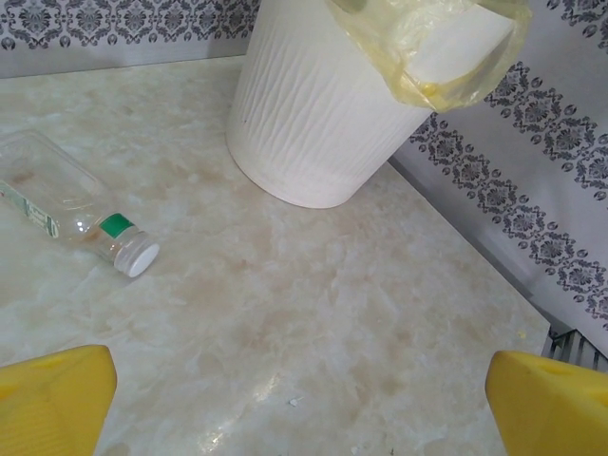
- Estimate how far from the lens point (485, 269) is. Answer in m.
= 0.617
- Could you estimate how far the thin yellow bag located at (403, 40) is from the camera, in m?
= 0.290
- Which is the more distant of point (408, 81) and point (318, 108)?
= point (318, 108)
- Please compare point (413, 189) and point (367, 98) and say which is nearer to the camera.
= point (367, 98)
- closer to camera: point (169, 237) or point (351, 49)?
= point (351, 49)
